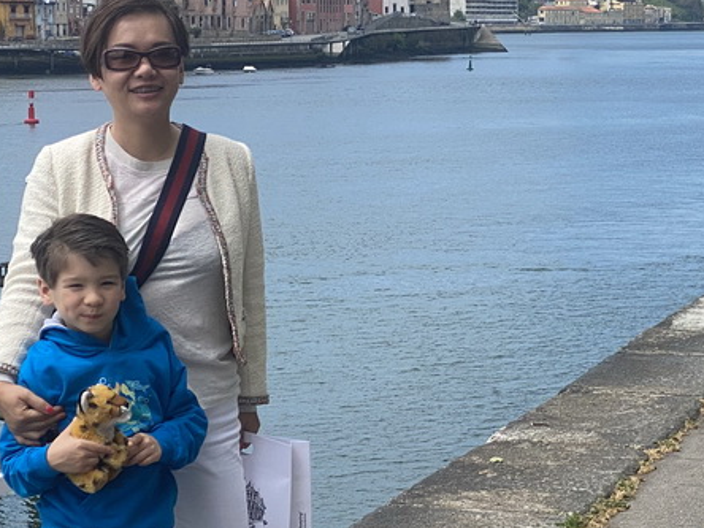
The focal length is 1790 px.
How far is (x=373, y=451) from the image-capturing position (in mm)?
14548

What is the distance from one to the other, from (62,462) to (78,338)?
0.25 metres

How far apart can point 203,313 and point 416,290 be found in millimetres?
21152

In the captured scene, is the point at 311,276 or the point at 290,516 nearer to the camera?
the point at 290,516

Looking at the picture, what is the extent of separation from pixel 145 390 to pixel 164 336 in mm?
150

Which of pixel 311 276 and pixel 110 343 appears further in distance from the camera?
pixel 311 276

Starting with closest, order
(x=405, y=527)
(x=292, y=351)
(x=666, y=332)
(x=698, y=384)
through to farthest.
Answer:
(x=405, y=527) → (x=698, y=384) → (x=666, y=332) → (x=292, y=351)

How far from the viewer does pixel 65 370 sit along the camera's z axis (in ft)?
11.4

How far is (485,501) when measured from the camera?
6528 millimetres

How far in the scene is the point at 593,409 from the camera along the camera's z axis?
8045 mm

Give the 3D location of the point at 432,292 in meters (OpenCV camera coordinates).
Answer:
(1.10, 0.39, 24.61)

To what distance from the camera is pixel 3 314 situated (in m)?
3.64

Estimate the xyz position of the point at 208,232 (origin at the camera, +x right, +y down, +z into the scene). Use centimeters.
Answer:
(-30, -7, 378)

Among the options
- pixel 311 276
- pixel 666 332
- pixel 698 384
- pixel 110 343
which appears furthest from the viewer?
pixel 311 276

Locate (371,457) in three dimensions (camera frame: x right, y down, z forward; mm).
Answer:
(158, 1543, 14337)

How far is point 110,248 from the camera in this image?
3.46 m

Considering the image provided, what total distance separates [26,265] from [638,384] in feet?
17.5

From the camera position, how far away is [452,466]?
280 inches

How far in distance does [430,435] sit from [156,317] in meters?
11.4

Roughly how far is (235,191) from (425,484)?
3.26 m

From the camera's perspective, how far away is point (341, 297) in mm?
24511

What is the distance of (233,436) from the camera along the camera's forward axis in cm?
386

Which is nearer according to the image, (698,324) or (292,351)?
(698,324)
